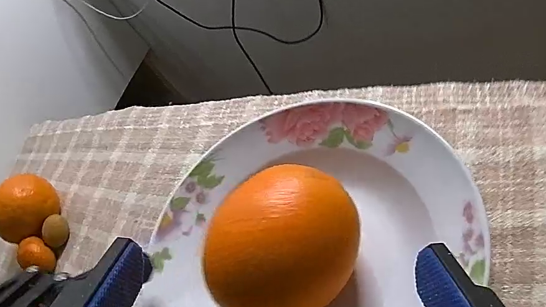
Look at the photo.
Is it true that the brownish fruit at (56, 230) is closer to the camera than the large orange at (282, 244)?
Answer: No.
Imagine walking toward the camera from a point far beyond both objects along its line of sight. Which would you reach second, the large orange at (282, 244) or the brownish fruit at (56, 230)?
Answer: The large orange.
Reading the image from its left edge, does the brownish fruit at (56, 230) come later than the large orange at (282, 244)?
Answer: No.
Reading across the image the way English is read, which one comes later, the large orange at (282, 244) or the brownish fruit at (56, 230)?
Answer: The large orange.
